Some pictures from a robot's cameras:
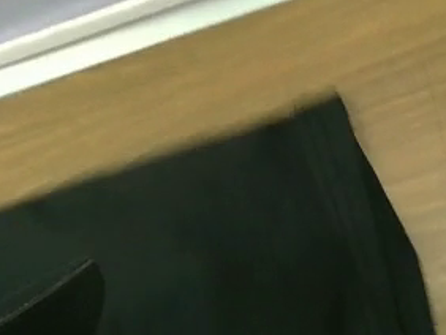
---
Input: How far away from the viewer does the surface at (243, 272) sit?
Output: Its depth is about 27.7 centimeters.
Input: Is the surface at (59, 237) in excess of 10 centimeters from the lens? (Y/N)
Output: Y
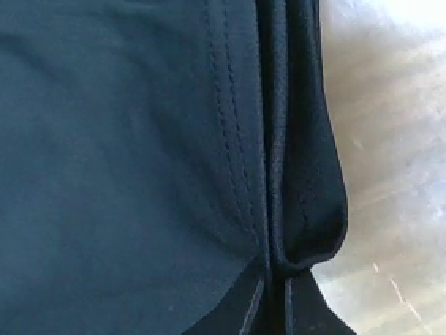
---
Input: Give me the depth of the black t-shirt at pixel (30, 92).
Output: 20.0 centimeters from the camera.
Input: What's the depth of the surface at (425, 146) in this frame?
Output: That's 18.1 centimeters.
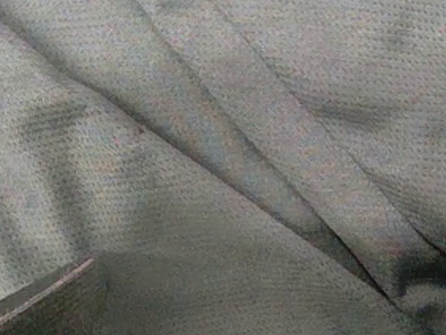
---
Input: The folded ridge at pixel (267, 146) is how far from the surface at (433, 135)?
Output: Roughly 3.9 centimeters.
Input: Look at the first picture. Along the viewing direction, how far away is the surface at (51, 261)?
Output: I'd estimate 30.3 centimeters.
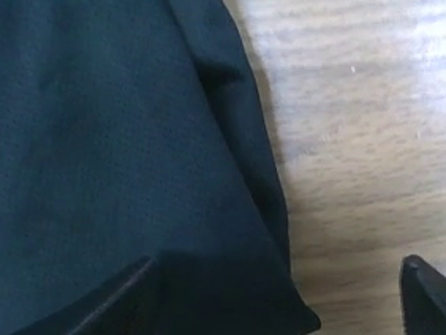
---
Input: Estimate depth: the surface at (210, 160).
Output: I'd say 15.4 centimeters.
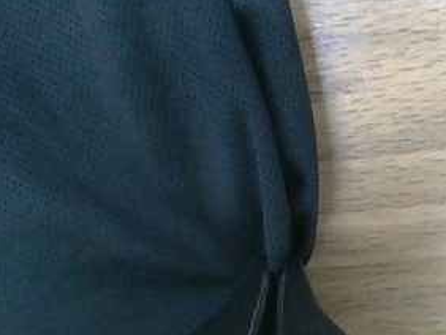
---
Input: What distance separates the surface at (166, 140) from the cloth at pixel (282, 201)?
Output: I get 3.0 centimeters.
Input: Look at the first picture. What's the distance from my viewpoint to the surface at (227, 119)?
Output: It's 29.7 centimeters away.
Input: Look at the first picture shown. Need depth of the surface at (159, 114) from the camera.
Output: Roughly 30.7 centimeters from the viewpoint.
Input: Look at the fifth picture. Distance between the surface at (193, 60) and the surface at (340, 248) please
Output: Roughly 5.6 centimeters.
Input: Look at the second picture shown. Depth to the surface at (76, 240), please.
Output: The camera is 20.3 centimeters from the surface at (76, 240).
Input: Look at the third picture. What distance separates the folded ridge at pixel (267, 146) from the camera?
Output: Close to 14.7 centimeters.
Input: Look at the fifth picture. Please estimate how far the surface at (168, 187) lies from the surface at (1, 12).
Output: Best guess: 5.7 centimeters.
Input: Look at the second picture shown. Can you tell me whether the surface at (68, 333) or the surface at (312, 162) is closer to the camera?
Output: The surface at (312, 162) is closer.
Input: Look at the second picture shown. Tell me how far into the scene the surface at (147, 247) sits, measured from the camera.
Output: 19.8 centimeters.
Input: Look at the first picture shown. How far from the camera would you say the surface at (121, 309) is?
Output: Its depth is about 28.9 centimeters.
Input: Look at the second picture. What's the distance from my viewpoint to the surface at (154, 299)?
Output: 20.1 centimeters, roughly.
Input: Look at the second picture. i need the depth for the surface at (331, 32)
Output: It's about 18.1 centimeters away.
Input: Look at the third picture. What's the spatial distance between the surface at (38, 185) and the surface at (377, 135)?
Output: The distance is about 8.2 centimeters.
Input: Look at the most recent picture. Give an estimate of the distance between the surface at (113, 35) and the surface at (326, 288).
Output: Around 7.8 centimeters, point to point.
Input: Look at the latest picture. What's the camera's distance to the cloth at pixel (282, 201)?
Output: The depth is 14.0 centimeters.
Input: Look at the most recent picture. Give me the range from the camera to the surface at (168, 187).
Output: Somewhere near 14.9 centimeters.
